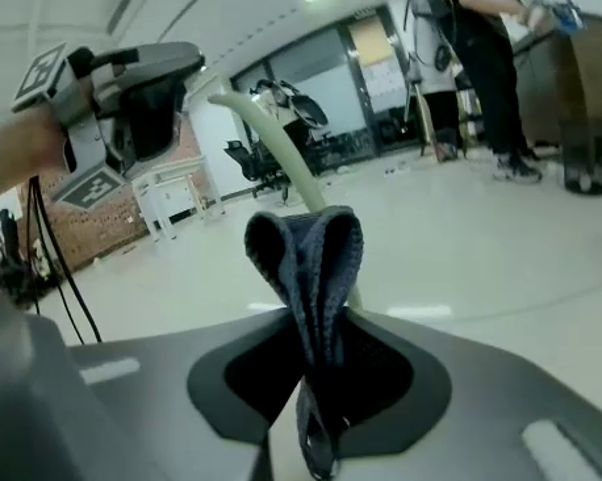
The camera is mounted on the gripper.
Q: Which is closer to the camera if you compare the spot at pixel (458,84) and the spot at pixel (217,166)?
A: The spot at pixel (458,84)
Q: Which is closer to the camera if you compare the spot at pixel (188,291) and the spot at pixel (226,55)?
A: The spot at pixel (188,291)
Q: Which is closer to the camera if you compare the spot at pixel (241,241) and the spot at pixel (394,66)?
A: The spot at pixel (241,241)
Q: Can you tell how far the spot at pixel (423,118) is from the camera? Report lengths in metres.
A: 2.36 meters
Q: What is the direct line distance between the spot at pixel (188,291) and the spot at pixel (217,166)? Report lengths in metres.
A: 4.30 meters
